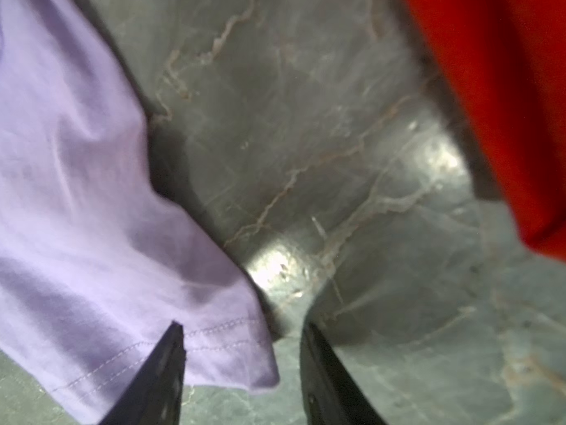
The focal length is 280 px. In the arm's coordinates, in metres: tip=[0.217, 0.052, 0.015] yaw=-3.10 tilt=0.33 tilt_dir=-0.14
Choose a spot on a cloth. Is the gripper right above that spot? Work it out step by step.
Cloth: pixel (23, 232)
Going straight down, the gripper lands at: (242, 329)
Gap right in the picture ≈ -0.085 m
Gap up in the picture ≈ 0.025 m
Picture right, in the arm's axes = (cos(yaw), sin(yaw)) = (cos(-3.10), sin(-3.10)) = (-0.999, -0.042)
Picture up, in the arm's axes = (-sin(yaw), cos(yaw)) = (0.042, -0.999)
Move = gap right × picture right + gap up × picture up = -0.085 × (-0.999, -0.042) + 0.025 × (0.042, -0.999) = (0.086, -0.021) m
Goal = tip + move = (0.217, 0.052) + (0.086, -0.021) = (0.303, 0.031) m
Length of the move = √(0.086² + (-0.021)²) = 0.089 m
Lined up (within 0.02 m)? 0.089 ≥ 0.02, so no
